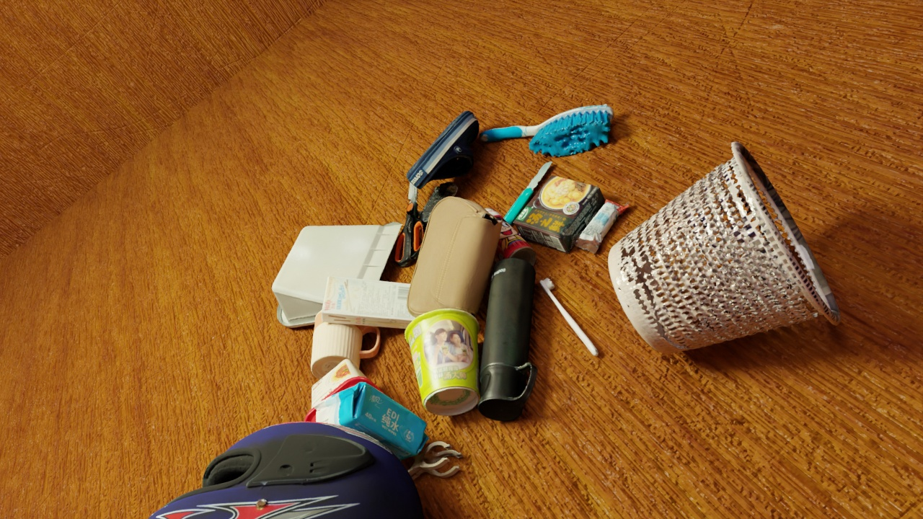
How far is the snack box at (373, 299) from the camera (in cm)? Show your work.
Edges: (321, 310), (414, 318)
Actual size across the line of sight ≈ 15.8 cm
Size in pixels = √((414 − 321)² + (318 − 310)²) = 93 px
Focal length ≈ 660 px
Depth = focal length × actual size / size in pixels = 660 × 15.8 / 93 = 112.1 cm
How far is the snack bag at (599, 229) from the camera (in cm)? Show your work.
Edges: (616, 203), (583, 249)
Actual size across the line of sight ≈ 8.9 cm
Size in pixels = √((616 − 583)² + (249 − 203)²) = 57 px
Depth = focal length × actual size / size in pixels = 660 × 8.9 / 57 = 103.1 cm
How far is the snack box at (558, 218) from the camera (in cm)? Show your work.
Edges: (580, 181), (537, 243)
Actual size across the line of sight ≈ 12.4 cm
Size in pixels = √((580 − 537)² + (243 − 181)²) = 75 px
Depth = focal length × actual size / size in pixels = 660 × 12.4 / 75 = 109.1 cm
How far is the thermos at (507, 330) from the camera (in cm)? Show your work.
Edges: (517, 258), (504, 421)
Actual size across the line of sight ≈ 23.3 cm
Size in pixels = √((517 − 504)² + (421 − 258)²) = 164 px
Depth = focal length × actual size / size in pixels = 660 × 23.3 / 164 = 93.8 cm
